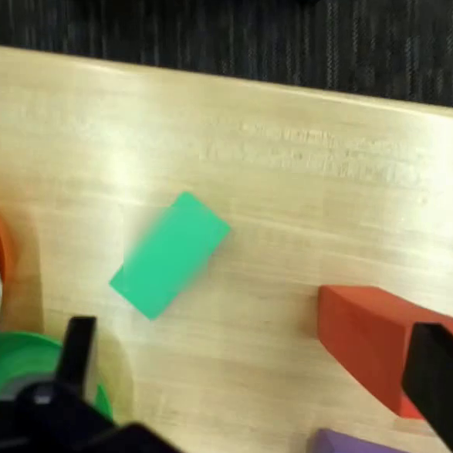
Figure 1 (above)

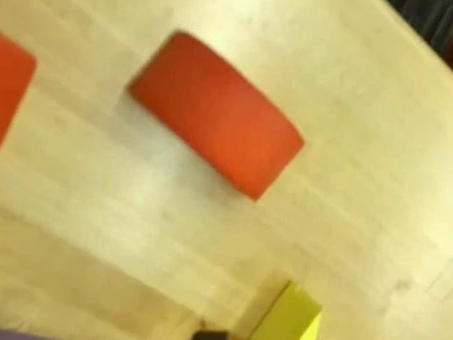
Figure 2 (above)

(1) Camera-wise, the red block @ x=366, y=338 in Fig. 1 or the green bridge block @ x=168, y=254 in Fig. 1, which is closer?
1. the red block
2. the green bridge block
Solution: 1
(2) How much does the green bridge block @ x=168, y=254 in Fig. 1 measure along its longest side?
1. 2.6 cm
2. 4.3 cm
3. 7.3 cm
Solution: 3
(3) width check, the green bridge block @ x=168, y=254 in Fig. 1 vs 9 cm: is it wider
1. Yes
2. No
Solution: 2
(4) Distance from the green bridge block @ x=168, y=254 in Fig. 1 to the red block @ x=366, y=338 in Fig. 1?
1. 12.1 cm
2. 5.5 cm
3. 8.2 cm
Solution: 1
